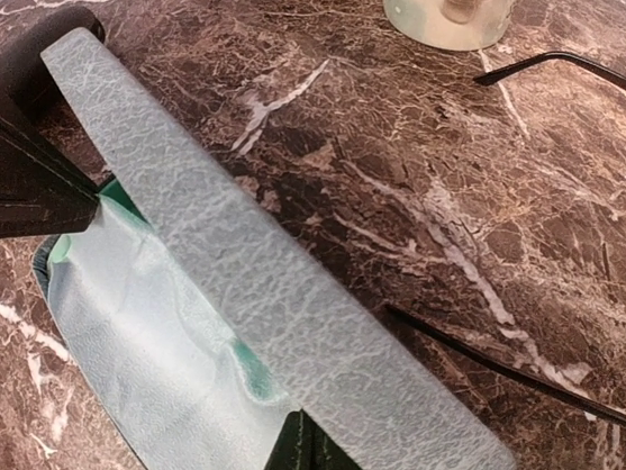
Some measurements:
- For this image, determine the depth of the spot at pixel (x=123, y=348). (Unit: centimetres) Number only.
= 13
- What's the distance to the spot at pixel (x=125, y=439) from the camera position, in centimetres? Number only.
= 11
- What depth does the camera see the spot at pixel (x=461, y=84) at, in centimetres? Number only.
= 17
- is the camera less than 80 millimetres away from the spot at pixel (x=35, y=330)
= no
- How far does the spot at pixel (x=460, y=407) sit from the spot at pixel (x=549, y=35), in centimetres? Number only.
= 23
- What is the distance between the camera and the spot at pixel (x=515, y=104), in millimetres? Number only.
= 165
